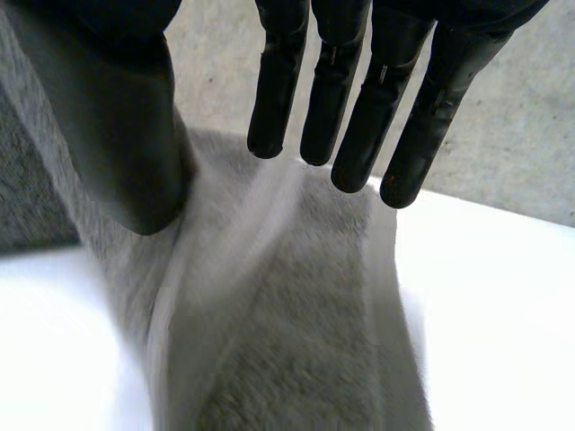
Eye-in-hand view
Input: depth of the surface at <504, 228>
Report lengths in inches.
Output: 18 in
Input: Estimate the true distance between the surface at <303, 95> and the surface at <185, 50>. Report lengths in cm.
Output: 25 cm
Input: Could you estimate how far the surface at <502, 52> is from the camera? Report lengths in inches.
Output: 19 in
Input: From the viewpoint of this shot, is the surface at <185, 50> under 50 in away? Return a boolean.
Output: True
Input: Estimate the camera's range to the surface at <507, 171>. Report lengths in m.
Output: 0.51 m
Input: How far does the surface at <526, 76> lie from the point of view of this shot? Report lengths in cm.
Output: 47 cm
